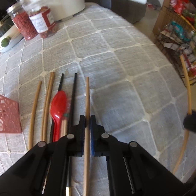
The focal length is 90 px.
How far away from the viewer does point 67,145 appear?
6.9 cm

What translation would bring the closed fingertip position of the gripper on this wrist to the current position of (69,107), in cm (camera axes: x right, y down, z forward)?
(-2.7, -1.6, 0.4)

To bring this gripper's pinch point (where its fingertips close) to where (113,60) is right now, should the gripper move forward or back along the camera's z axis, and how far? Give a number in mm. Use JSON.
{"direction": "forward", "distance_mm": 30}

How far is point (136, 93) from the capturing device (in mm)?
142

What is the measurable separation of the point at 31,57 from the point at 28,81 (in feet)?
0.25

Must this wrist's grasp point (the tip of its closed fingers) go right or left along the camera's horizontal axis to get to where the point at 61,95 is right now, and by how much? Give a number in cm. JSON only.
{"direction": "left", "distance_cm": 4.1}

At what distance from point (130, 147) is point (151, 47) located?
0.721 feet

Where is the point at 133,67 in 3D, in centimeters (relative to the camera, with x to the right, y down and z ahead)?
(6.6, -5.5, 15.5)

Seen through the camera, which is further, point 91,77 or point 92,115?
point 91,77

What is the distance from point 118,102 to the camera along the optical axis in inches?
5.46

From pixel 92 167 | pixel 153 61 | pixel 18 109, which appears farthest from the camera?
pixel 153 61

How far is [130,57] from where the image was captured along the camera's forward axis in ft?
0.53

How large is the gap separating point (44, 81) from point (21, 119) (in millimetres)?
91

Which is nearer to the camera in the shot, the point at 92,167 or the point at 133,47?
the point at 92,167

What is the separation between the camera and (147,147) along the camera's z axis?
11.6 centimetres

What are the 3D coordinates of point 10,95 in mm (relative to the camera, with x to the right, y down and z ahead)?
(-200, -4, 142)

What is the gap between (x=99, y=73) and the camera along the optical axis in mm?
154

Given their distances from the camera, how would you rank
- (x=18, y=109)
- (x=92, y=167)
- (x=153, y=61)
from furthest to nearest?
(x=153, y=61), (x=18, y=109), (x=92, y=167)

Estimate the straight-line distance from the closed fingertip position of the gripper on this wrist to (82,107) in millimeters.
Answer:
19

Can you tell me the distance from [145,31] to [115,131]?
961 mm

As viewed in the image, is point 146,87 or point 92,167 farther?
point 146,87

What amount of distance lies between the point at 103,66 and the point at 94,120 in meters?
0.10

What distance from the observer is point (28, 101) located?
0.14m

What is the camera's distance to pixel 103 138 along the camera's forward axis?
76 mm

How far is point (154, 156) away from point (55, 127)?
0.17 meters

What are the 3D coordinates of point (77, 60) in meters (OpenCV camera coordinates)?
(-0.038, -0.069, 0.161)

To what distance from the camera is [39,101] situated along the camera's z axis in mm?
140
